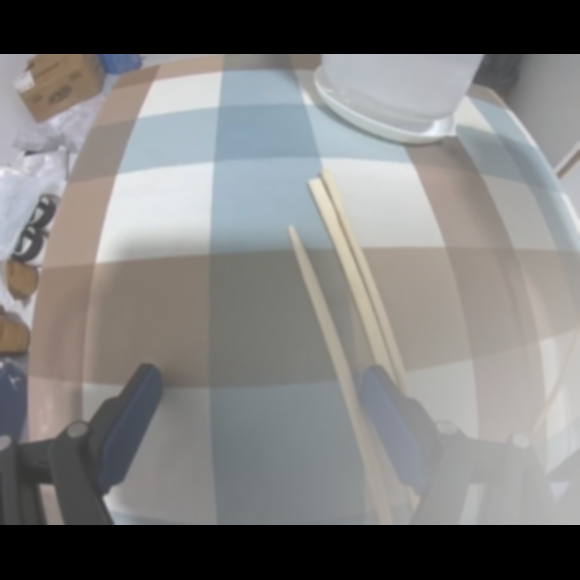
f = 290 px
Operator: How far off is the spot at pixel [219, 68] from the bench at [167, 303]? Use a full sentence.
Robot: The straight-line distance between the bench at [167, 303] and the spot at pixel [219, 68] is 22.0 centimeters.
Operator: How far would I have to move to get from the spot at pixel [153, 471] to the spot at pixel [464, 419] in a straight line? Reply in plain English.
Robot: Straight-line distance, the spot at pixel [153, 471] to the spot at pixel [464, 419]: 14.6 centimeters.
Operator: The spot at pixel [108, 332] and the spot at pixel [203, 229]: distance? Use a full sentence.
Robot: The spot at pixel [108, 332] and the spot at pixel [203, 229] sit about 7.0 centimeters from each other.
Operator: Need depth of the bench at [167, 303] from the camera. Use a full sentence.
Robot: Measured from the camera, the bench at [167, 303] is 12.5 centimeters away.
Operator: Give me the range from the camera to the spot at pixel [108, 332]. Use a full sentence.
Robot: The spot at pixel [108, 332] lies at roughly 11.7 centimeters from the camera.
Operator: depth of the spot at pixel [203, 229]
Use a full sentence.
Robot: The camera depth at the spot at pixel [203, 229] is 14.0 centimeters.
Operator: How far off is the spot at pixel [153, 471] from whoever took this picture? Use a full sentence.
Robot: From the viewpoint of this photo, the spot at pixel [153, 471] is 9.7 centimeters away.
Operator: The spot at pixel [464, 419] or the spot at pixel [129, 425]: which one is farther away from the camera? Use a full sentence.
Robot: Checking the spot at pixel [464, 419] against the spot at pixel [129, 425], the farther from the camera turns out to be the spot at pixel [464, 419].
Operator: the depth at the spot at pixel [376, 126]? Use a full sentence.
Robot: From where the picture was taken, the spot at pixel [376, 126] is about 16.4 centimeters away.
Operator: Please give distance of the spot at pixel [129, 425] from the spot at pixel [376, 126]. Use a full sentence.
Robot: distance from the spot at pixel [129, 425] to the spot at pixel [376, 126] is roughly 20.4 centimeters
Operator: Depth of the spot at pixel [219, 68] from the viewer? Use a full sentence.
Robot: The camera sees the spot at pixel [219, 68] at a depth of 20.1 centimeters.
